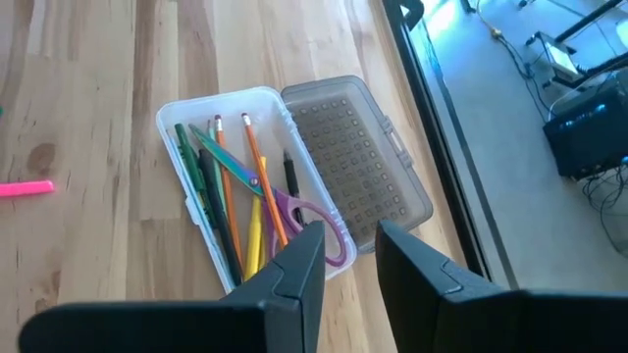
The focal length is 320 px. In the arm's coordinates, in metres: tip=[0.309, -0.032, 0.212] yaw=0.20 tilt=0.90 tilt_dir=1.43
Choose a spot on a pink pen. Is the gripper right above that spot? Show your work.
Pink pen: pixel (14, 189)
Where the gripper would land: (235, 297)
Gap right in the image: about -0.184 m
Gap up in the image: about 0.070 m
Image right, in the arm's axes = (cos(yaw), sin(yaw)) = (cos(0.20), sin(0.20)) = (0.980, 0.199)
Image up, in the arm's axes = (-sin(yaw), cos(yaw)) = (-0.199, 0.980)
Move = gap right * image right + gap up * image up = -0.184 * (0.980, 0.199) + 0.070 * (-0.199, 0.980) = (-0.194, 0.032) m
Goal = tip + move = (0.309, -0.032) + (-0.194, 0.032) = (0.115, 0.000) m
Length of the move = sqrt((-0.194)^2 + 0.032^2) = 0.197 m
Lined up (within 0.02 m)? 0.197 >= 0.02, so no
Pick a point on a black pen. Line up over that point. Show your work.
Black pen: pixel (206, 161)
Where the gripper would land: (235, 297)
Gap right in the image: about -0.047 m
Gap up in the image: about 0.126 m
Image right, in the arm's axes = (cos(yaw), sin(yaw)) = (cos(0.20), sin(0.20)) = (0.980, 0.199)
Image up, in the arm's axes = (-sin(yaw), cos(yaw)) = (-0.199, 0.980)
Move = gap right * image right + gap up * image up = -0.047 * (0.980, 0.199) + 0.126 * (-0.199, 0.980) = (-0.071, 0.114) m
Goal = tip + move = (0.309, -0.032) + (-0.071, 0.114) = (0.238, 0.082) m
Length of the move = sqrt((-0.071)^2 + 0.114^2) = 0.134 m
Lined up to begin with (within 0.02 m)? 0.134 >= 0.02, so no
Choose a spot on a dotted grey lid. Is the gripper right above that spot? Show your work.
Dotted grey lid: pixel (360, 157)
Where the gripper would land: (235, 297)
Gap right in the image: about 0.141 m
Gap up in the image: about 0.181 m
Image right, in the arm's axes = (cos(yaw), sin(yaw)) = (cos(0.20), sin(0.20)) = (0.980, 0.199)
Image up, in the arm's axes = (-sin(yaw), cos(yaw)) = (-0.199, 0.980)
Move = gap right * image right + gap up * image up = 0.141 * (0.980, 0.199) + 0.181 * (-0.199, 0.980) = (0.102, 0.205) m
Goal = tip + move = (0.309, -0.032) + (0.102, 0.205) = (0.411, 0.173) m
Length of the move = sqrt(0.102^2 + 0.205^2) = 0.229 m
Lined up (within 0.02 m)? 0.229 >= 0.02, so no
